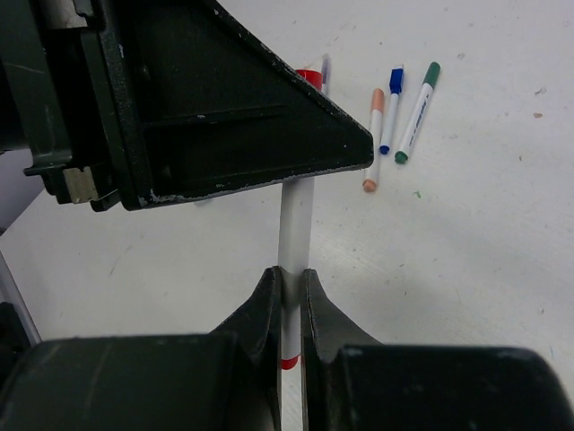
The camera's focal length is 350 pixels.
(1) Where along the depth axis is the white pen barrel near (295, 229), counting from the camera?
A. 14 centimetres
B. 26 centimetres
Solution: A
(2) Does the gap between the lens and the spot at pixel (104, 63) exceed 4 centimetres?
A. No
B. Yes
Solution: B
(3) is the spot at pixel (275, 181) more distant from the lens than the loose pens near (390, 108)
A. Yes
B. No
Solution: B
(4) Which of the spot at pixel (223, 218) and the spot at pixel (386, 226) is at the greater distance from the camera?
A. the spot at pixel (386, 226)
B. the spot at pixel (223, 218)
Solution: B
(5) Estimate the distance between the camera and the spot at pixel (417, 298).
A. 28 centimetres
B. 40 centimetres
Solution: A
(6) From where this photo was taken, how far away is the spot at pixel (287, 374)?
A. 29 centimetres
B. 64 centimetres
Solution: A
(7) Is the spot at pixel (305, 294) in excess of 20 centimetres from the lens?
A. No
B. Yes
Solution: A
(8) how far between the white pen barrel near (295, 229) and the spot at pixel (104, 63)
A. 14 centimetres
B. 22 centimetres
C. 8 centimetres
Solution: C
